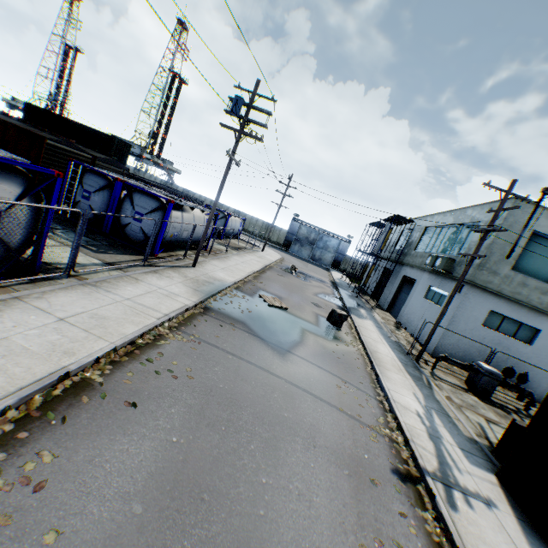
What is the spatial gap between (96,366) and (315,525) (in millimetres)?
4970

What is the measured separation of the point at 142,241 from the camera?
14.3 m

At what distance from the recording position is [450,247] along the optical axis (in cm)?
1950

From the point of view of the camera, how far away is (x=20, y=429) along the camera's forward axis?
13.1ft

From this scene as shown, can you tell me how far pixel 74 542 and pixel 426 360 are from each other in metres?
15.9

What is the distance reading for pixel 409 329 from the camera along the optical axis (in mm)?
20531

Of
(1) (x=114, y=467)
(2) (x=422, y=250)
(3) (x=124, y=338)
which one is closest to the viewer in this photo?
(1) (x=114, y=467)

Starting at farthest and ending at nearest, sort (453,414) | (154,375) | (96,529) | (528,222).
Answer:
(528,222), (453,414), (154,375), (96,529)

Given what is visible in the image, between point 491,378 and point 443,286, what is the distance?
6630 millimetres

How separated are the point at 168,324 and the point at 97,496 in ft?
16.9

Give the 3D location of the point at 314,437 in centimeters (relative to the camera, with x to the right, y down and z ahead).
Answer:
(93, 373, 623)

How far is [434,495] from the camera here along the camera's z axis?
5.70 metres

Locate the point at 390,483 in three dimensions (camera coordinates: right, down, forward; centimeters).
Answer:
(246, 444, 581)

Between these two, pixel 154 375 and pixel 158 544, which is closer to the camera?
pixel 158 544

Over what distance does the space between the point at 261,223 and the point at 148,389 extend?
157ft

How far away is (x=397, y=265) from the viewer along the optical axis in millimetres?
29109

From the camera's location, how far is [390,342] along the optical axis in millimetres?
16141

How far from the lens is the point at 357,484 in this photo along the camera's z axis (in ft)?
17.9

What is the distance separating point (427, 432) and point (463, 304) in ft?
35.1

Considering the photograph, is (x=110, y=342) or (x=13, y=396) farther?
(x=110, y=342)

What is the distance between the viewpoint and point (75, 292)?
780 cm

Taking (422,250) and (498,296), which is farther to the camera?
(422,250)

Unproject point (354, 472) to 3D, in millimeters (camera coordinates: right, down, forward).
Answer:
(1669, 4132, 5711)
